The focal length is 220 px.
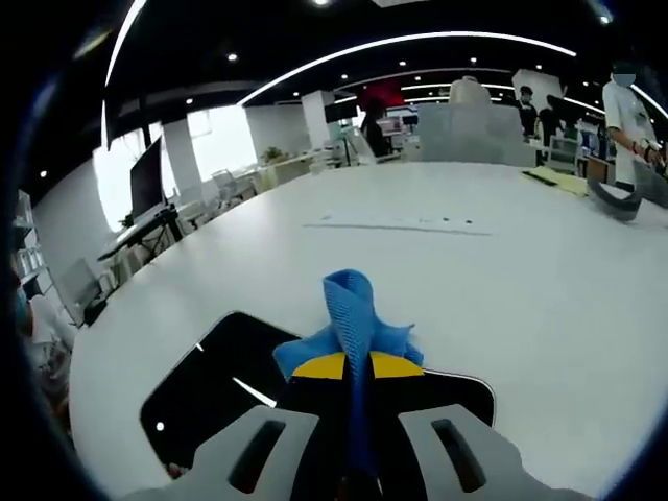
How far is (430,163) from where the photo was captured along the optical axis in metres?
0.74

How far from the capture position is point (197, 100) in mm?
2921

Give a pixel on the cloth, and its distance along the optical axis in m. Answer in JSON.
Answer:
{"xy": [353, 313], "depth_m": 0.125}

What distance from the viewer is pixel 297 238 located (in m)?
0.34

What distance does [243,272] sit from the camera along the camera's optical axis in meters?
0.27

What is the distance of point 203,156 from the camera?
3.66m

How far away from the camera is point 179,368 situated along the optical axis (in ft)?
0.44

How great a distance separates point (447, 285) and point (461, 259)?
1.84 inches

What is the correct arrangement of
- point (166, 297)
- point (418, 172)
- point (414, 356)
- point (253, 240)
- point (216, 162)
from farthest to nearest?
point (216, 162) > point (418, 172) > point (253, 240) > point (166, 297) > point (414, 356)

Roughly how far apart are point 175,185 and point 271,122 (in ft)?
9.98

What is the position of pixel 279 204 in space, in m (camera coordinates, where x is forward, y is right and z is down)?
(0.572, -0.186, -0.143)

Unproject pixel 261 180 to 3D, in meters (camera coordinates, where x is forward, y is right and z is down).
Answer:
(3.749, -1.607, -1.432)

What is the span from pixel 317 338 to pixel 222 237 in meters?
0.41

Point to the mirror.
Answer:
[209,386]

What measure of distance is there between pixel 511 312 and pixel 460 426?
13.1cm

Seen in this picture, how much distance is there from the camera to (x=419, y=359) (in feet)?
0.39

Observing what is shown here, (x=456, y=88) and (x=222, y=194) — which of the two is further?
(x=222, y=194)

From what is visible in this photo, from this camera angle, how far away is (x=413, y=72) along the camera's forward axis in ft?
13.57

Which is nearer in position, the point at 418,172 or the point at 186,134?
the point at 418,172
